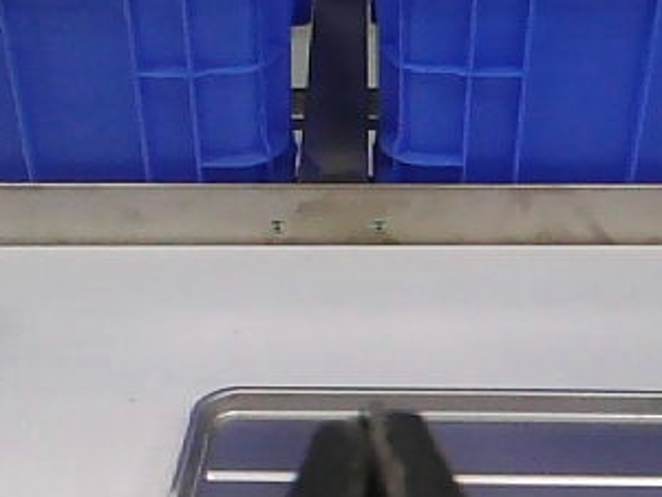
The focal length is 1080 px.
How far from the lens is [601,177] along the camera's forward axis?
0.602m

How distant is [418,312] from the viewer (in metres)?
0.540

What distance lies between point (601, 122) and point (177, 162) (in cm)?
23.3

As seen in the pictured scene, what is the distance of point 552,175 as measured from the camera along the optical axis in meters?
0.602

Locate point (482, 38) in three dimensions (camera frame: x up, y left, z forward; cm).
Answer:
(10.8, -7.8, 55.4)

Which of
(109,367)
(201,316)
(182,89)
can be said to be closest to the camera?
(109,367)

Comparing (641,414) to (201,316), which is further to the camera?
(201,316)

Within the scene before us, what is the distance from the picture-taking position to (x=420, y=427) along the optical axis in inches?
4.33

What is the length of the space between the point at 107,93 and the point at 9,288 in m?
0.113

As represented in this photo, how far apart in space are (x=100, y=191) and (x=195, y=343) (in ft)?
0.423

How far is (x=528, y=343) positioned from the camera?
1.686ft

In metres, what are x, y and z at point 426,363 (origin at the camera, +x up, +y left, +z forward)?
(-0.053, -0.044, 0.500)

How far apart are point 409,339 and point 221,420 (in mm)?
106

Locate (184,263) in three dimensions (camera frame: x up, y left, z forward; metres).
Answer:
(-0.008, 0.079, 0.589)

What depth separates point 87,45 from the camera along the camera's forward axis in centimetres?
56.2

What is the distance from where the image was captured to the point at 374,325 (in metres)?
0.530

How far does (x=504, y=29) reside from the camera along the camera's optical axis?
55.0 cm

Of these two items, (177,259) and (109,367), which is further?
(177,259)

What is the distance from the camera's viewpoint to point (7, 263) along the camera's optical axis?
59.2 centimetres

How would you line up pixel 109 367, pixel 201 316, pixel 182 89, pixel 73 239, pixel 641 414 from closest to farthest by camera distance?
pixel 641 414 → pixel 109 367 → pixel 201 316 → pixel 182 89 → pixel 73 239

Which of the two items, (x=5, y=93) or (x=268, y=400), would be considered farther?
(x=5, y=93)

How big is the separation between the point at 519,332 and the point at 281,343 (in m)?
0.114

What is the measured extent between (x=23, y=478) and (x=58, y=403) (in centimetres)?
5.0
